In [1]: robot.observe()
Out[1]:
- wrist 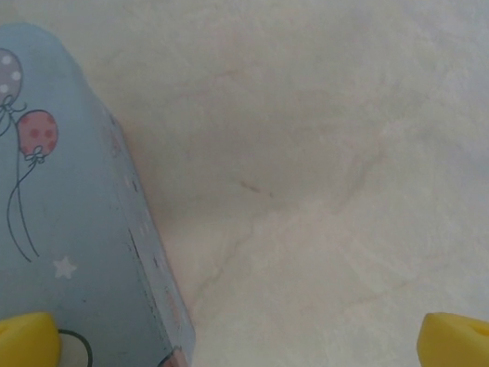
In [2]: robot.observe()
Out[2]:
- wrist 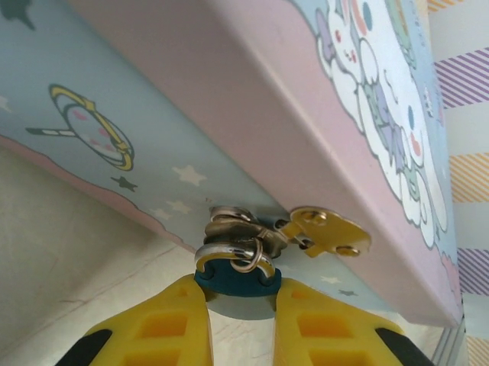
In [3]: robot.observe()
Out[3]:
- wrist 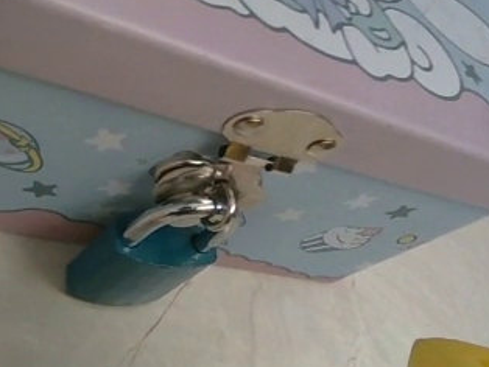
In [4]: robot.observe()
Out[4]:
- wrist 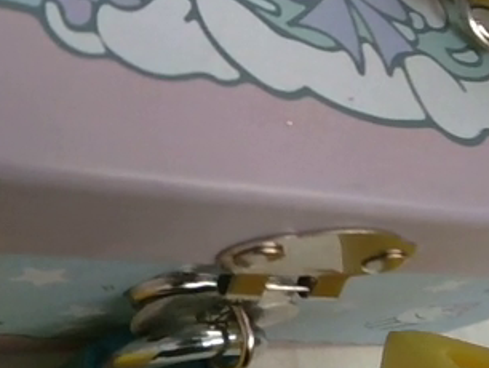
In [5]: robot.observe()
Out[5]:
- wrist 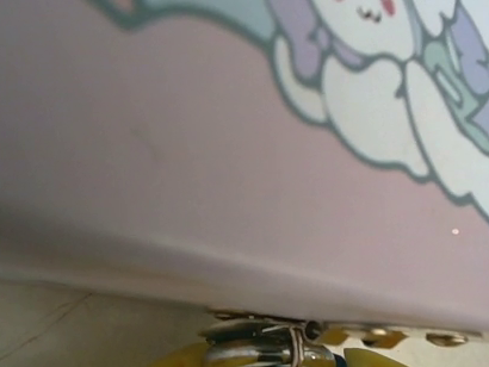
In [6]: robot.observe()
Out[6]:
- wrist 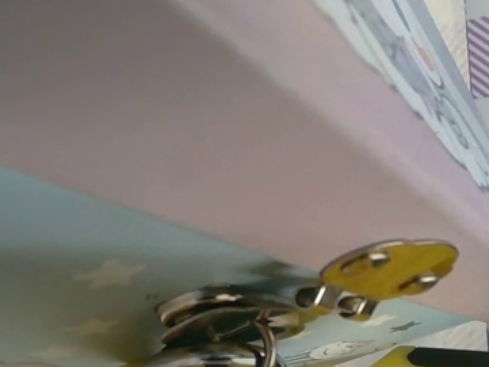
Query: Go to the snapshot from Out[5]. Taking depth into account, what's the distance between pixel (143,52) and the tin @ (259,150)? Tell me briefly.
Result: Looks like 9 mm.
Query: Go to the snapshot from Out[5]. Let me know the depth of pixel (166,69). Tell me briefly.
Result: Looks like 28 mm.
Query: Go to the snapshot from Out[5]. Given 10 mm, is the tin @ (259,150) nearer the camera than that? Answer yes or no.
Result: No.
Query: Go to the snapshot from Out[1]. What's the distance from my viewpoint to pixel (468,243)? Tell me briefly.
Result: Pixel (468,243) sits about 182 mm away.
